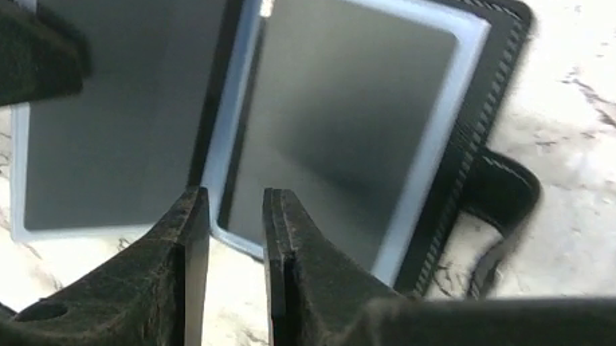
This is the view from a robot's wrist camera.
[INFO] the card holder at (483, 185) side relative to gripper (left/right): right
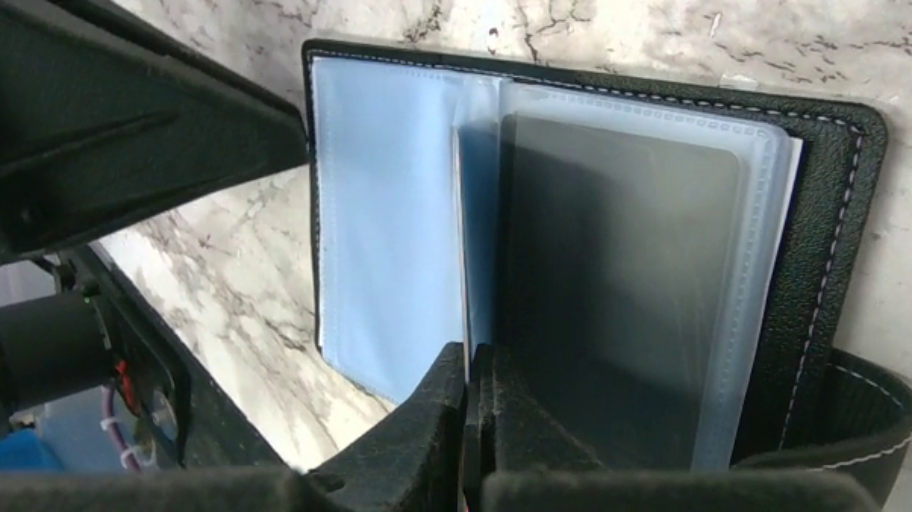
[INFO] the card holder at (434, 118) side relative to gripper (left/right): left
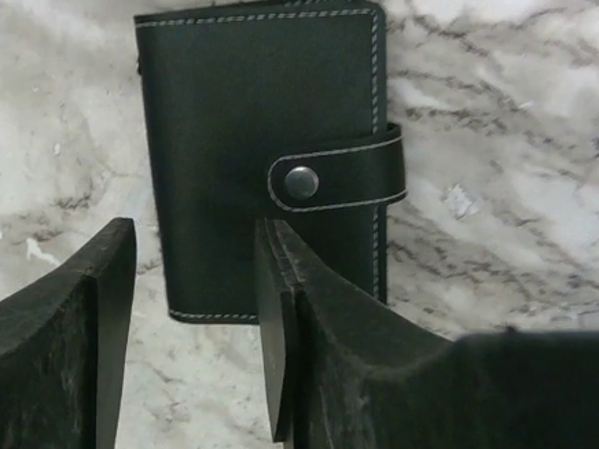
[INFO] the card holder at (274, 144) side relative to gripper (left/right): right
